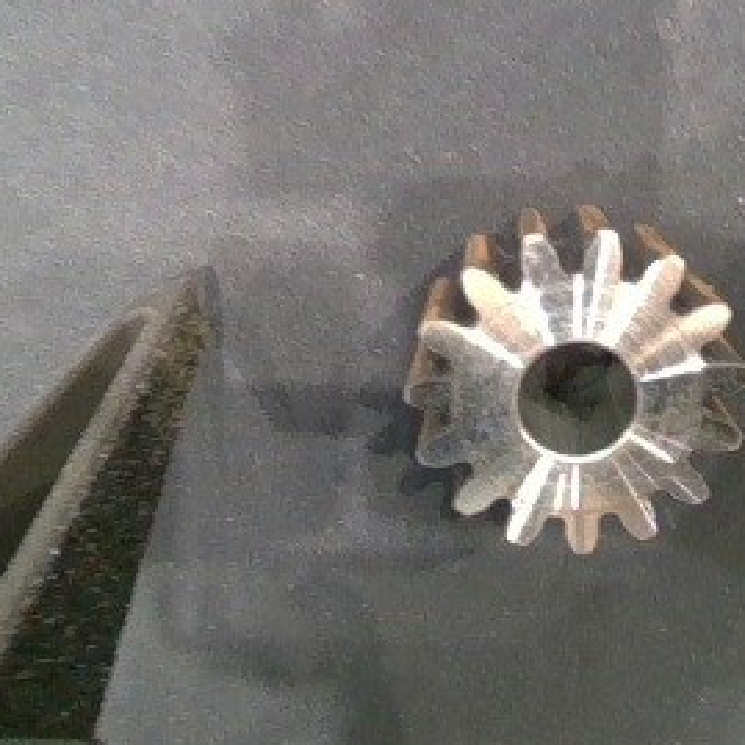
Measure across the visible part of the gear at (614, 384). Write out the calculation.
Physical size ~ 3.9 cm
Opposite edges: (418, 357), (722, 399)
Size in pixels = sqrt((722 - 418)**2 + (399 - 357)**2) = 307 px
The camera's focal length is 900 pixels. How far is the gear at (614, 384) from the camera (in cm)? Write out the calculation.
Depth = focal length * physical size / size in pixels = 900 * 3.9 / 307 = 11.4 cm
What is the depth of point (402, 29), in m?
0.12
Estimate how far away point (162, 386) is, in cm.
11.4
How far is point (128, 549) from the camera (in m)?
0.10
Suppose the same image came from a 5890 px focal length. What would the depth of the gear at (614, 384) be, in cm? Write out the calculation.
Depth = focal length * physical size / size in pixels = 5890 * 3.9 / 307 = 74.8 cm
